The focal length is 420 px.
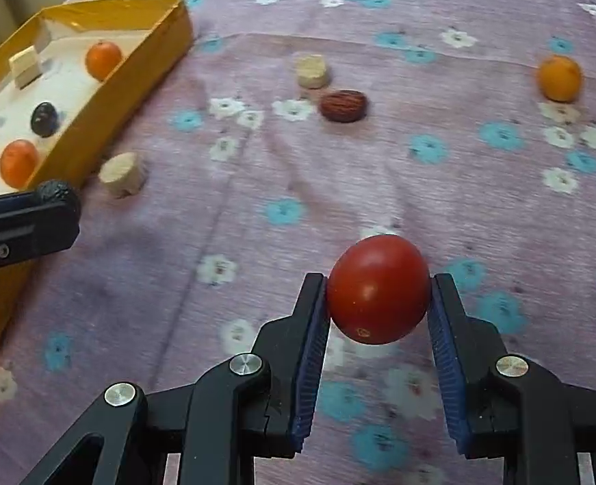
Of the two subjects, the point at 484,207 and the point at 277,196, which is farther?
the point at 277,196

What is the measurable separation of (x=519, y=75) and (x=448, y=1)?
11.4cm

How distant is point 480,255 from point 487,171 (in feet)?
0.171

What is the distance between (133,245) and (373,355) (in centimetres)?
14.4

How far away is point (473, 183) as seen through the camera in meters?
0.208

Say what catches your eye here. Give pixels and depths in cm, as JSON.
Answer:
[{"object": "purple flowered tablecloth", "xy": [514, 199], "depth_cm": 19.8}, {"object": "smooth red tomato", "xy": [378, 299], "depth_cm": 10.6}]

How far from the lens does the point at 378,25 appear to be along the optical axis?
0.959ft

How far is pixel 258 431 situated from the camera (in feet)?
0.239

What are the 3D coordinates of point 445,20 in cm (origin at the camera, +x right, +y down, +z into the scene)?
(11.3, -17.4, 28.5)

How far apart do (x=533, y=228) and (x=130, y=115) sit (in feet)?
0.907

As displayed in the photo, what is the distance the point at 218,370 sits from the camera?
0.083 metres

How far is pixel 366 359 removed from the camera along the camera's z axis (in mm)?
170

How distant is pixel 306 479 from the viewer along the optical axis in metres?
0.154

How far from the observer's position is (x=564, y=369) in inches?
5.98

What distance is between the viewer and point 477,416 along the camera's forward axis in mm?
69

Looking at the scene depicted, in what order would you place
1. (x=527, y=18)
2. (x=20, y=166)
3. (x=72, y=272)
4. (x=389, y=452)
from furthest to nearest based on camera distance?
(x=527, y=18) → (x=20, y=166) → (x=72, y=272) → (x=389, y=452)

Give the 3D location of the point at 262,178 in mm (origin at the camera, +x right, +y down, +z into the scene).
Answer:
(-20, -35, 236)

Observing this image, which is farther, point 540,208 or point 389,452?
point 540,208
